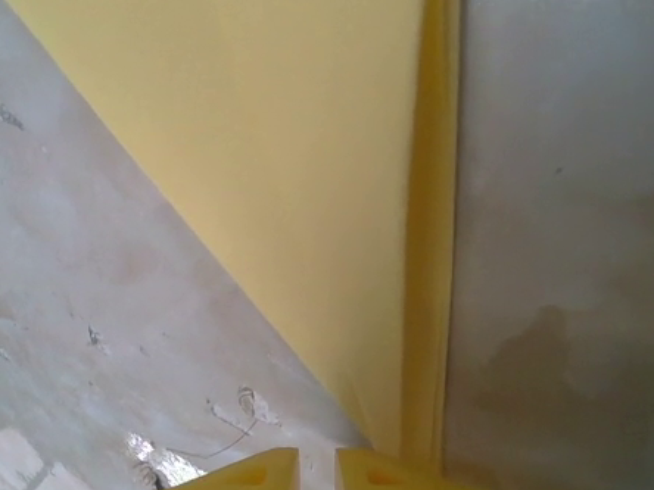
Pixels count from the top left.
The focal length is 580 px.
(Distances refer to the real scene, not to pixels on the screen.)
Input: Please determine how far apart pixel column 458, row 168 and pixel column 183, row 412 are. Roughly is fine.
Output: 3 inches
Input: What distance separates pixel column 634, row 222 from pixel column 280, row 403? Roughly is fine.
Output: 3 inches
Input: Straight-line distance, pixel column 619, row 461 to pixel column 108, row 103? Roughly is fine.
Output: 4 inches
